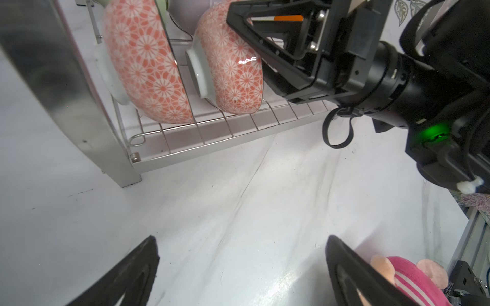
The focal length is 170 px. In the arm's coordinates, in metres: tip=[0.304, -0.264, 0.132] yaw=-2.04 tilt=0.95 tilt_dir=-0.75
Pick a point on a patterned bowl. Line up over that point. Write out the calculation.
Patterned bowl: pixel (135, 37)
Going straight down, the gripper lands at: (202, 240)
Offset right in the image ≈ -0.077 m
Offset up in the image ≈ 0.118 m
Image right, in the arm's axes = (cos(yaw), sin(yaw)) = (cos(-2.04), sin(-2.04)) = (-0.452, -0.892)
Image up, in the arm's axes = (-sin(yaw), cos(yaw)) = (0.892, -0.452)
Move = offset right × image right + offset up × image up = -0.077 × (-0.452, -0.892) + 0.118 × (0.892, -0.452) = (0.140, 0.015) m
Goal = tip + move = (0.304, -0.264) + (0.140, 0.015) = (0.444, -0.249) m
Length of the move = √(0.140² + 0.015²) = 0.141 m
Lined up before moving (within 0.02 m)? 0.141 ≥ 0.02, so no
